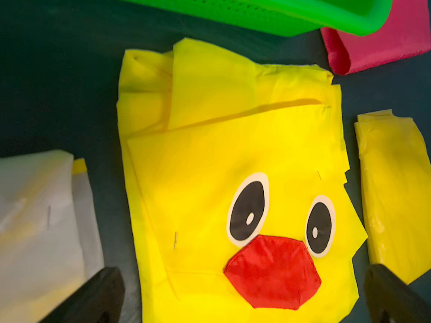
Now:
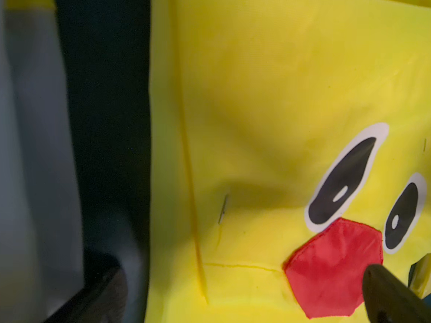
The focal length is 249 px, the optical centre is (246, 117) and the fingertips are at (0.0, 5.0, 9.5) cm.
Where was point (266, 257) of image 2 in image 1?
[209, 266]
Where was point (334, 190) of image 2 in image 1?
[243, 217]
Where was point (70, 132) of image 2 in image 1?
[98, 214]
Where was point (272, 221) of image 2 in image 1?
[207, 242]
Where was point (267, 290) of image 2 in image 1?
[217, 288]
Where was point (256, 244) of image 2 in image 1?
[200, 258]
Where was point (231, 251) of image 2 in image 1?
[185, 264]
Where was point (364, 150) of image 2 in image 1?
[257, 189]
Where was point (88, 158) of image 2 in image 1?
[107, 225]
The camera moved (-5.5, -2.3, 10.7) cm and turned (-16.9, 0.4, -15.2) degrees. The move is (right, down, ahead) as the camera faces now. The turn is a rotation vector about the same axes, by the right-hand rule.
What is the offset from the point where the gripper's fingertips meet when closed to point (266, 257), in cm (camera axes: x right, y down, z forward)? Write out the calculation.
Same point in image 1: (209, 266)
Lens distortion: small
Corrected for the turn = (209, 266) rotated by (16.9, -0.4, 15.2) degrees = (187, 167)
Parallax in y = 167 - 257 = -90 px
Pixels from centre = 167 - 117 = 50 px
Depth = (focal length * move down - pixels from centre * move ahead) / parallax = (249 * (-2.3) - 50 * 10.7) / (-90) = (-572.7 - 535) / (-90) = -1107.7 / (-90) = 12.3 cm
Right of the camera: about 1.0 cm
Down from the camera: about 6.4 cm
From the fingertips = (right, down, depth) - fingertips = (1.0, 6.4, 12.3) - (0.0, 5.0, 9.5) = (1.0, 1.4, 2.8) cm
Is that point where the fingertips would close? no
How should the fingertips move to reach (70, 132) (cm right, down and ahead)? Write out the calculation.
Same point in image 1: (98, 214)
Lens distortion: small, but non-square pixels can throw off triangulation
Depth: about 7.5 cm
Right of the camera = (x - centre x) * depth / focal length = (70 - 246) * 7.5 / 249 = -5.3 cm
Down from the camera = (y - centre y) * depth / focal length = (132 - 117) * 7.5 / 249 = 0.5 cm
From the fingertips = (right, down, depth) - fingertips = (-5.3, 0.5, 7.5) - (0.0, 5.0, 9.5) = (-5.3, -4.5, -2.0) cm
Is that point where the fingertips would close? no
